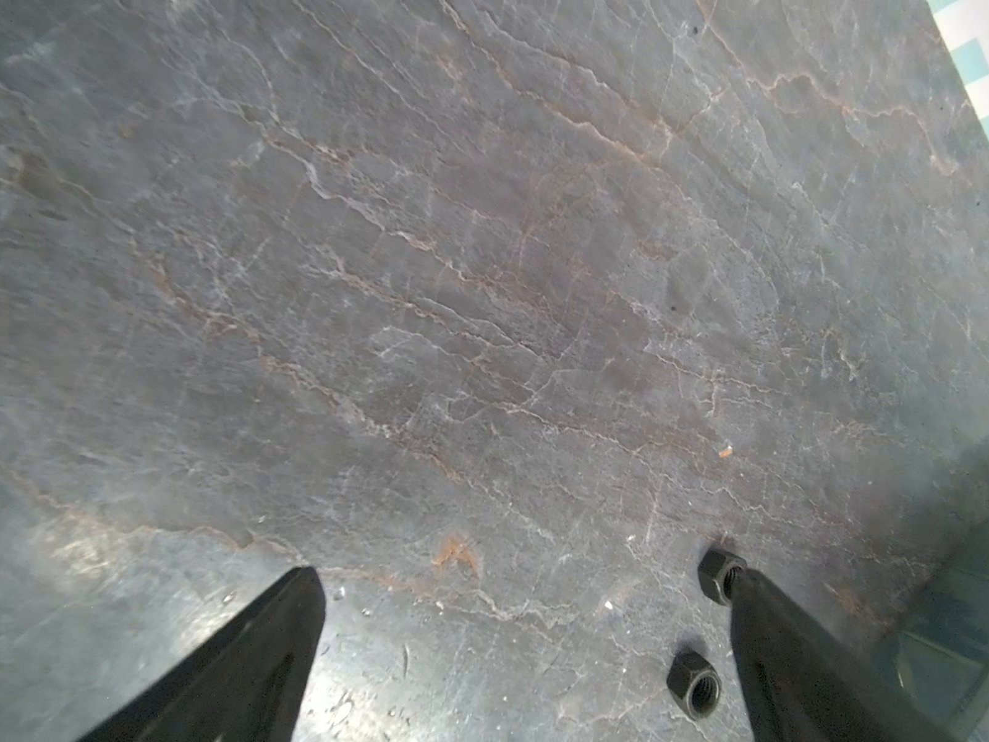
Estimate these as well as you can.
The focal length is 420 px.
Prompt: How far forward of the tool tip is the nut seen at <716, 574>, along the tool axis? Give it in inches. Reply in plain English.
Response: To be level with the nut seen at <716, 574>, the gripper must still advance 2.6 in.

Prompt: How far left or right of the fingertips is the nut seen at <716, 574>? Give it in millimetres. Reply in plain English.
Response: The off-center distance of the nut seen at <716, 574> from the gripper centerline is 91 mm to the right.

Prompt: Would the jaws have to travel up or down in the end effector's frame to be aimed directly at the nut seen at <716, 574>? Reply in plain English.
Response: For pointing at the nut seen at <716, 574>, the required vertical shift in the gripper's frame is down.

